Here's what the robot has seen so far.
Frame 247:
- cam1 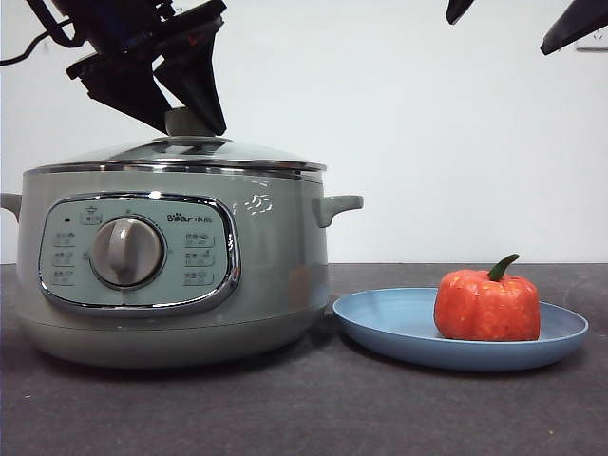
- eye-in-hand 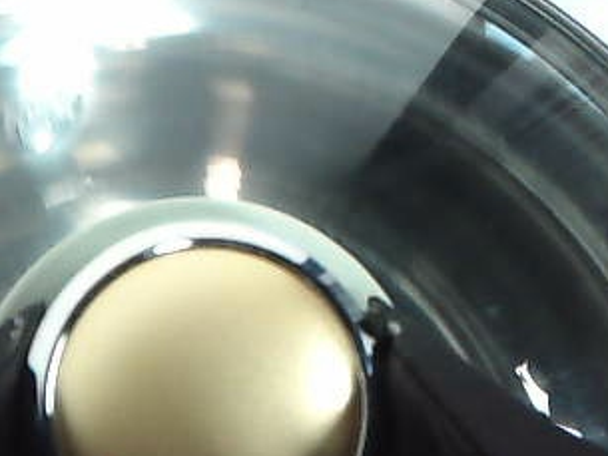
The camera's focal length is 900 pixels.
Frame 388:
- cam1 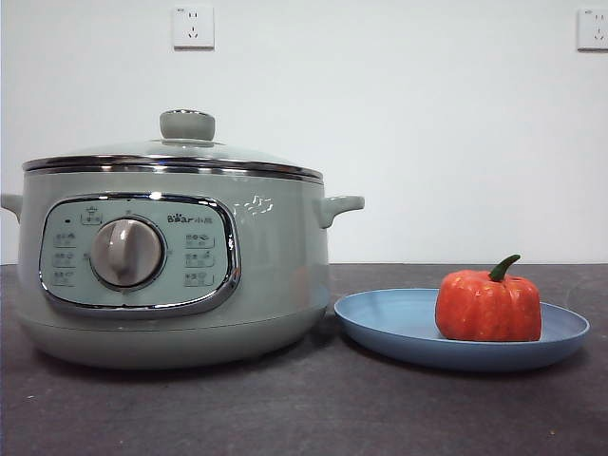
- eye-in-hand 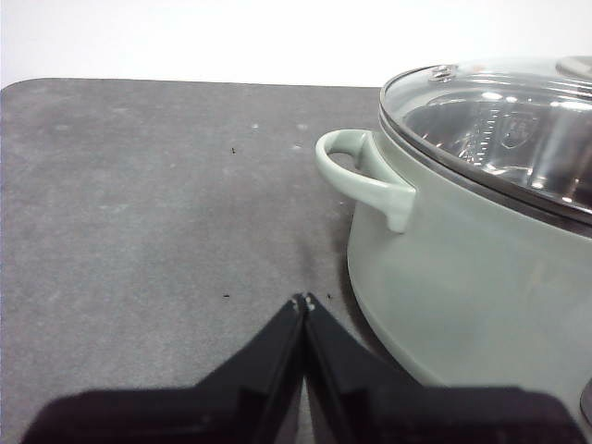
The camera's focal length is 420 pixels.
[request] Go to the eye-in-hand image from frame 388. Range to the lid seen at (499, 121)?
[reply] 33.4 centimetres
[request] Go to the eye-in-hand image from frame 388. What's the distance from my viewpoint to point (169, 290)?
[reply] 30.4 centimetres
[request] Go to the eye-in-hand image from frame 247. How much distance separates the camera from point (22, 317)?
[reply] 12.1 centimetres
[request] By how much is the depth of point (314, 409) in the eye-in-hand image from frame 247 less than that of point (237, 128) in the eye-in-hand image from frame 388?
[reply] 45.5 centimetres
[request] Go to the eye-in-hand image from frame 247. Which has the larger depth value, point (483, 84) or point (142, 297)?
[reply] Point (483, 84)
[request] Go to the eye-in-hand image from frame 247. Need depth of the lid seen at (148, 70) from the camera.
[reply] 18.7 centimetres
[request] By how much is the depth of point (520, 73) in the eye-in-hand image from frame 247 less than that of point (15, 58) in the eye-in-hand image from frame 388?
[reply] 49.0 centimetres
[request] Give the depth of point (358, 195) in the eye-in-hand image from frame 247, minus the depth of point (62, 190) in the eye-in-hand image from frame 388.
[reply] -21.5 centimetres
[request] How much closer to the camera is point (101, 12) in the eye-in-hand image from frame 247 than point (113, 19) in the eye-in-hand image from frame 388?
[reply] 48.3 centimetres
